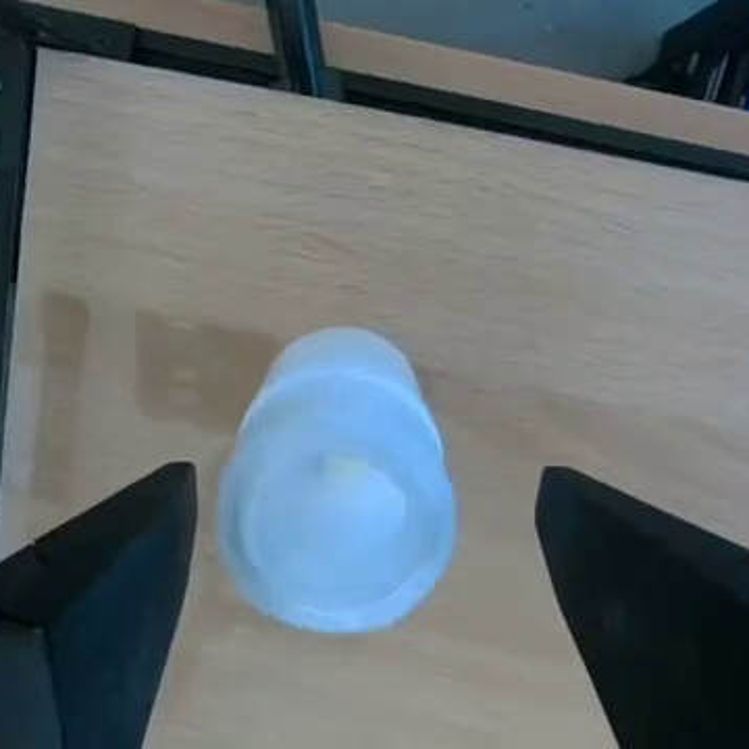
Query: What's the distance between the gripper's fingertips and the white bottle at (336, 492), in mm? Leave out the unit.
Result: 26
